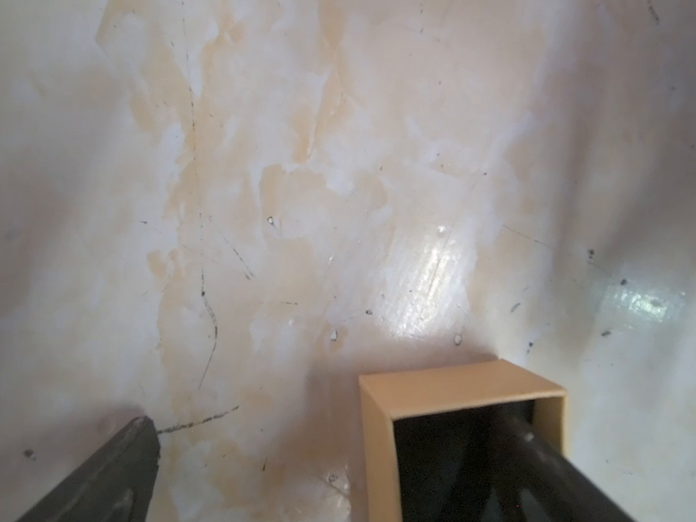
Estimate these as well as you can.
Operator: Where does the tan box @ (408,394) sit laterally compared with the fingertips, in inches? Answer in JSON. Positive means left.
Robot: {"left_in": -0.9}
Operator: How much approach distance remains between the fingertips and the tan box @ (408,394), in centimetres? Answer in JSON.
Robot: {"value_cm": 0.7}
